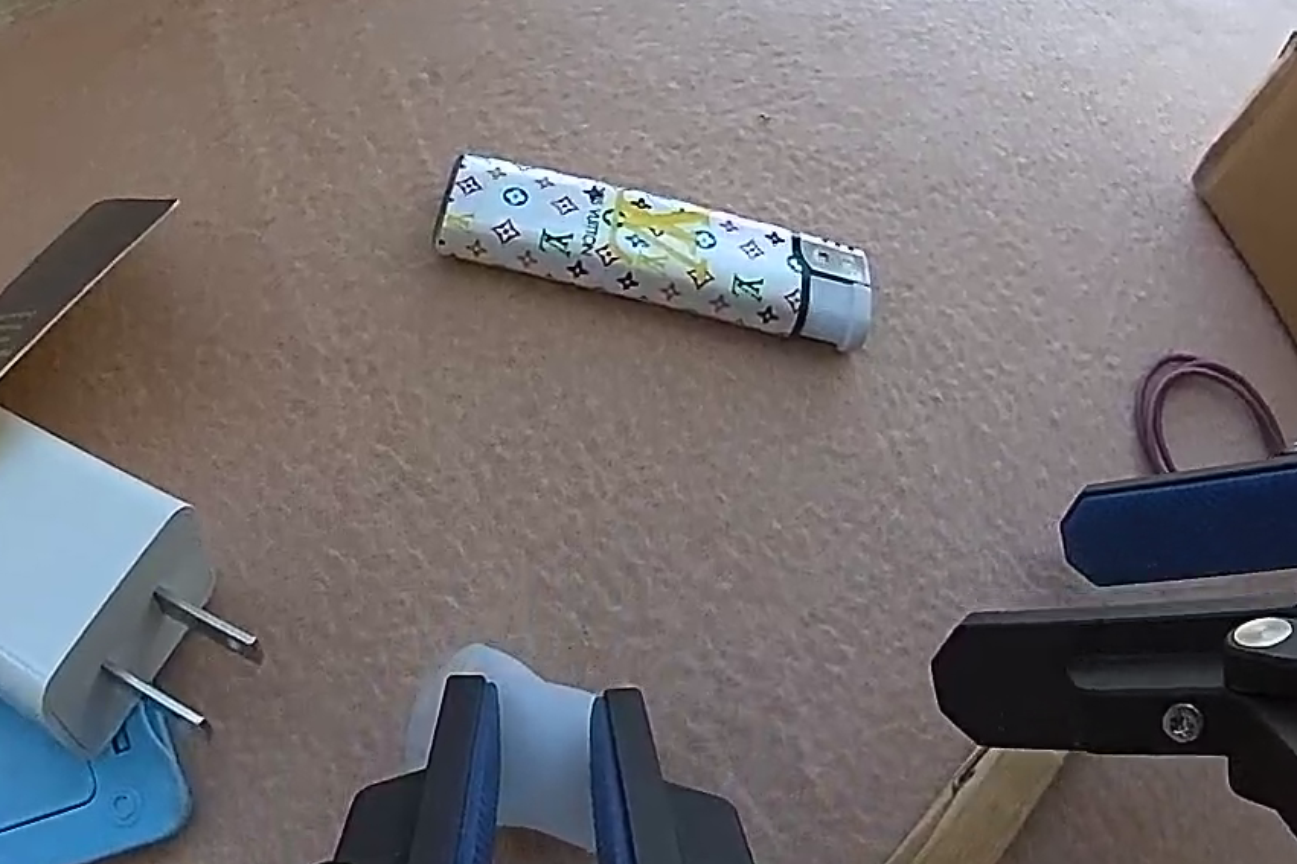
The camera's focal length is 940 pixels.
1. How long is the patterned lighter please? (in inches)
roughly 3.2 inches
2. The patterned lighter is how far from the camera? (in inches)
roughly 6.3 inches
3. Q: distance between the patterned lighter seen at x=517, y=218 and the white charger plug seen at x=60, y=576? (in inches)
roughly 3.8 inches
